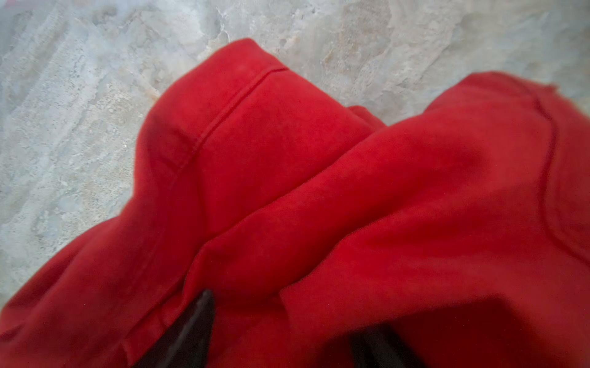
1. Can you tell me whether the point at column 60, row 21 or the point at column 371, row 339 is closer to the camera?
the point at column 371, row 339
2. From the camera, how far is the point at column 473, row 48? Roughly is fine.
about 13cm
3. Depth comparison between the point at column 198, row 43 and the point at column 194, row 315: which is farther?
the point at column 198, row 43
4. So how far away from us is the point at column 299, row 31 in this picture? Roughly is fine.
about 15cm
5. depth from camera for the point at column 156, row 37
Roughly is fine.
about 16cm
